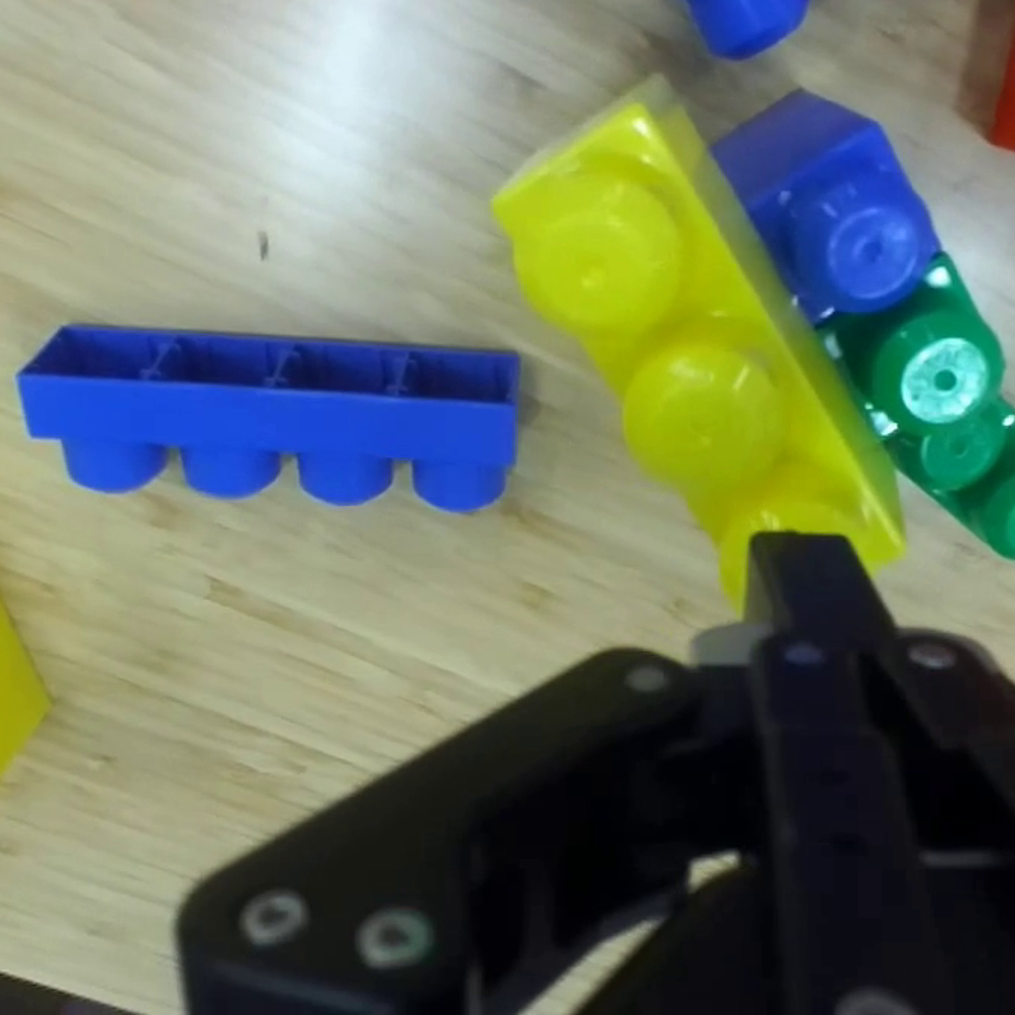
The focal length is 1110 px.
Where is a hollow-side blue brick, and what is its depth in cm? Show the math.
Pixel: (267, 408)
Endpoints: (21, 405), (516, 431)
Span in pixels = √((516 - 21)² + (431 - 405)²) = 496 px
Physical span ≈ 12.9 cm
Depth = focal length × physical span / span in pixels = 1110 × 12.9 / 496 = 28.9 cm
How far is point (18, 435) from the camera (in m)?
0.33
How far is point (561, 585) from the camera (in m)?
0.35
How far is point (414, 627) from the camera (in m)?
0.36
